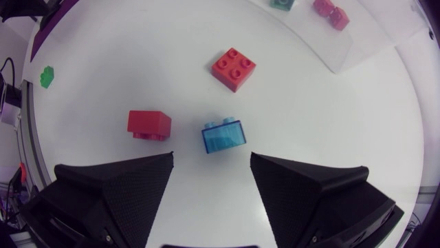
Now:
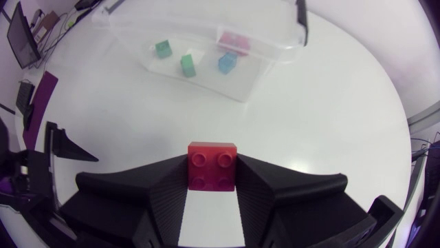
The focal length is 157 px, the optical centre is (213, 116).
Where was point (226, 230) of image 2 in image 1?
[252, 238]
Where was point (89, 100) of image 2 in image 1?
out of view
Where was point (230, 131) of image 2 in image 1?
[314, 97]
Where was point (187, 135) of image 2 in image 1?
[257, 74]
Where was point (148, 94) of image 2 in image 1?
[216, 9]
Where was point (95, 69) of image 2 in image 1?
out of view
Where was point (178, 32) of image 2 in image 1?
out of view
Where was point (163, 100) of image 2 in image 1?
[234, 21]
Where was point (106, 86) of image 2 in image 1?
out of view
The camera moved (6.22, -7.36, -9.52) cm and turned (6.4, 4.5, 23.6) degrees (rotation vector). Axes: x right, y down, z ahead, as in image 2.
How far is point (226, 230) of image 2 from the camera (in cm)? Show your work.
Same point in image 1: (252, 238)
Lens distortion: too large to triangulate
Estimated depth ≈ 21.1 cm
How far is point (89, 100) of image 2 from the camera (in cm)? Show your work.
Same point in image 1: out of view, so can't triangulate
Estimated depth ≈ 30.1 cm
